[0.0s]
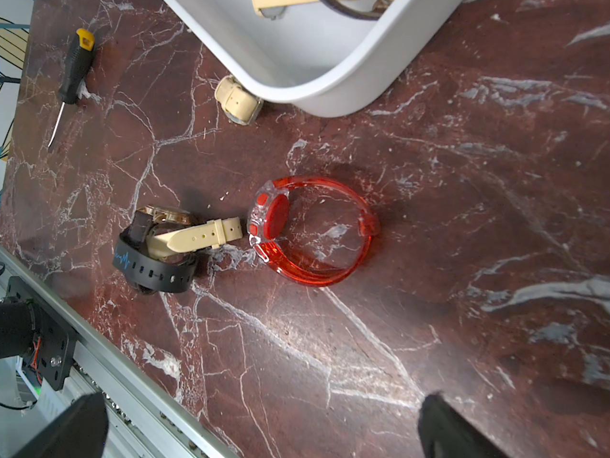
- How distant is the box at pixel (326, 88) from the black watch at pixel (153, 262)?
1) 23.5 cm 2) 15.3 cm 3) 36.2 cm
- 2
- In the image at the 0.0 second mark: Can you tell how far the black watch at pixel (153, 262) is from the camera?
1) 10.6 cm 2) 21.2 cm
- 2
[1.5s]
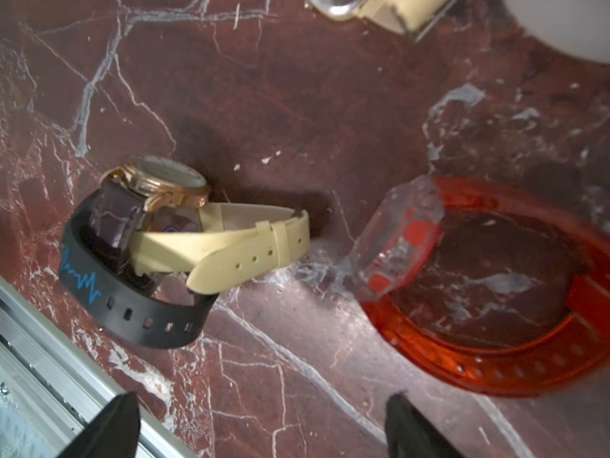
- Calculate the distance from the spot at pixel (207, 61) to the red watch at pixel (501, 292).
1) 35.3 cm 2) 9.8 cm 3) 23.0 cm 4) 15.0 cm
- 4
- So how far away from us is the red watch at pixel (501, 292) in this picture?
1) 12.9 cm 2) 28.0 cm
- 1
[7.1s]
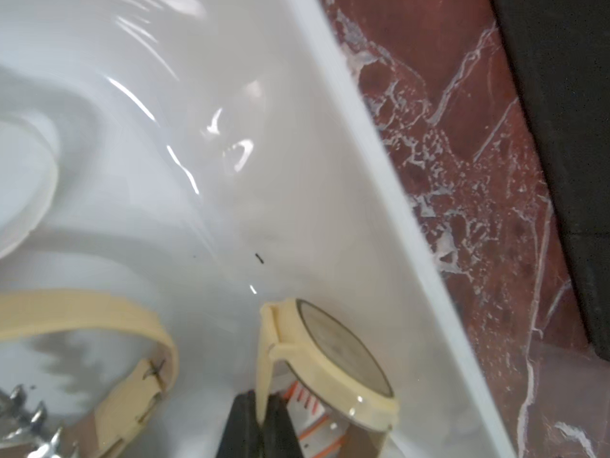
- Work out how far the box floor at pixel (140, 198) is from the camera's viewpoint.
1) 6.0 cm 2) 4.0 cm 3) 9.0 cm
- 3
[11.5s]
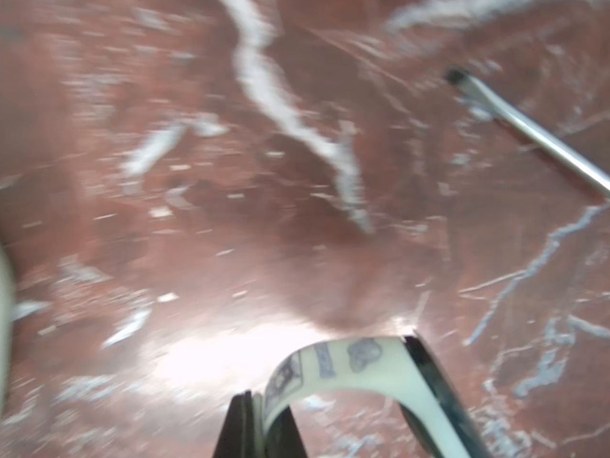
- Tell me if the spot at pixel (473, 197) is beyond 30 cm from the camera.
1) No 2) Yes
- 1
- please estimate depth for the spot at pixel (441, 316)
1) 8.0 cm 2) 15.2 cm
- 2
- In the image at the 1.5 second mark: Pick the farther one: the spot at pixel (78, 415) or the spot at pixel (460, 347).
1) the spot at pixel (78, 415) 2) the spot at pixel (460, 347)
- 1
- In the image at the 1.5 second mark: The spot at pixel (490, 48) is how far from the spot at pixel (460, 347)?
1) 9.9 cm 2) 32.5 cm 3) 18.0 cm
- 1
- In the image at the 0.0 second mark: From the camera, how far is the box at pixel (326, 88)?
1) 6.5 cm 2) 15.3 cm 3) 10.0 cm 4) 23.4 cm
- 2
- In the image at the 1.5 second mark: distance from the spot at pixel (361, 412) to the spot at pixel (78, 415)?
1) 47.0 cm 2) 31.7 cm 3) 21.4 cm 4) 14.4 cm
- 3
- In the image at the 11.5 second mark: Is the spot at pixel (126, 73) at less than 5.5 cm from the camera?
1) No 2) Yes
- 1
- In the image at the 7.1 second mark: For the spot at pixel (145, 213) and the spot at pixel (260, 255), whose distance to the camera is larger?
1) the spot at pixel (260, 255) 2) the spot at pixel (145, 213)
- 1
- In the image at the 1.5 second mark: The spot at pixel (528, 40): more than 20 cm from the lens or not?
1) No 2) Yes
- 1
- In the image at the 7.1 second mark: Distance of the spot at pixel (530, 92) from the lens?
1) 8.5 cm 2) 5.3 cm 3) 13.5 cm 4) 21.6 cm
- 4
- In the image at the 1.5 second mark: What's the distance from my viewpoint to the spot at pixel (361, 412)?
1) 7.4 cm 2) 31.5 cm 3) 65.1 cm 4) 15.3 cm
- 4
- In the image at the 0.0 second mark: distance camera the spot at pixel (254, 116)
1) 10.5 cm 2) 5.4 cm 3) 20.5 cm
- 3
